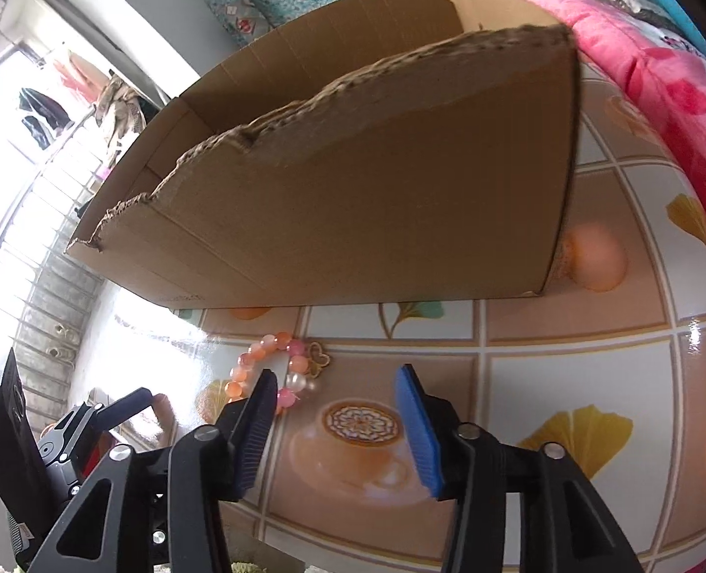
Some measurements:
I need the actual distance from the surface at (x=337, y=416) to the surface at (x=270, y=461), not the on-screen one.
0.044 m

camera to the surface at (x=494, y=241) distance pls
0.091 m

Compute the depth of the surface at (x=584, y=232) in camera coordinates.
0.113 m

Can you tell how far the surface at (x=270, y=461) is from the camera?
0.127 m

